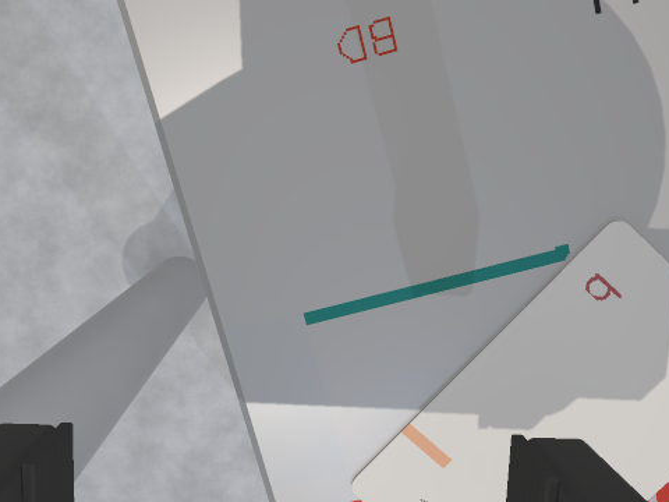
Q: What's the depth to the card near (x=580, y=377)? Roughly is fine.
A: approx. 5 inches
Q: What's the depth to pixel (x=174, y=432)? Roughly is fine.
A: approx. 39 inches
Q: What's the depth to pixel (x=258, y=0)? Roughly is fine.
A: approx. 5 inches
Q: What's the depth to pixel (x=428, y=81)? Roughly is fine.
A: approx. 5 inches
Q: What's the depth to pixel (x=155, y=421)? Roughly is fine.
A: approx. 38 inches
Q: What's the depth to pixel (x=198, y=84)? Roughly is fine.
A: approx. 5 inches
